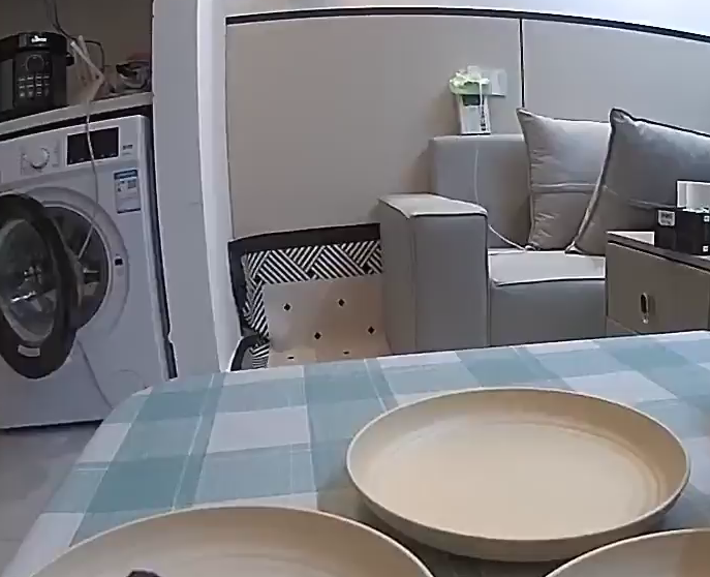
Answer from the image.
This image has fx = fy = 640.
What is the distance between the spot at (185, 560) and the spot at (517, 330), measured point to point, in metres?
1.31 metres.

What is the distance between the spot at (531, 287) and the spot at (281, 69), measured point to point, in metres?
1.20 metres.

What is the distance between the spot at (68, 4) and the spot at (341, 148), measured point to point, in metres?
1.19 metres.

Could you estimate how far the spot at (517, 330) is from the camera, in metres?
1.51 metres.

